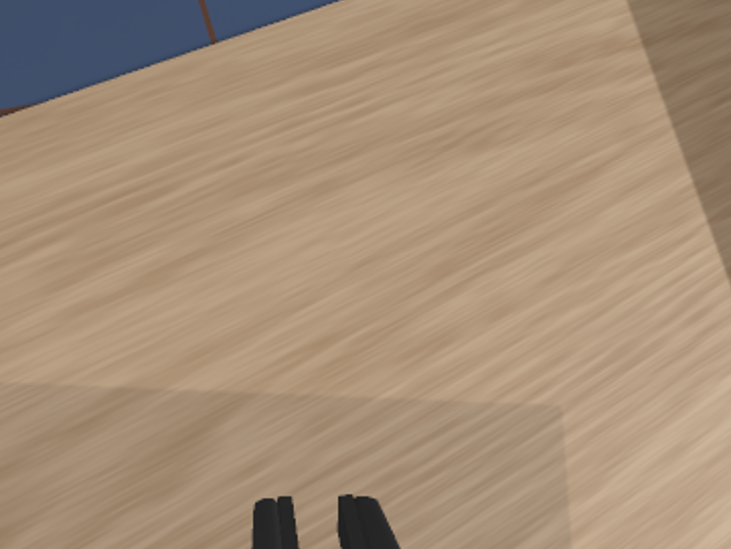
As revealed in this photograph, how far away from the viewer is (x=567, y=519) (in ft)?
0.59

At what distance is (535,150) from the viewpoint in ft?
0.65

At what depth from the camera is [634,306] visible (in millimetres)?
201

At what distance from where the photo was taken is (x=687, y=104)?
223mm

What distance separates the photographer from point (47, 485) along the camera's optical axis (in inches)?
5.40

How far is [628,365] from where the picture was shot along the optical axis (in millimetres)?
196

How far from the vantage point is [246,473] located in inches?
6.01

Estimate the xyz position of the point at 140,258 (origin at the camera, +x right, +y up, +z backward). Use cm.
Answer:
(-4.3, 0.3, -15.4)

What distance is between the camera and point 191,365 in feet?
0.50

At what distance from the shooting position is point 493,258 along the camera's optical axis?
18.7 centimetres
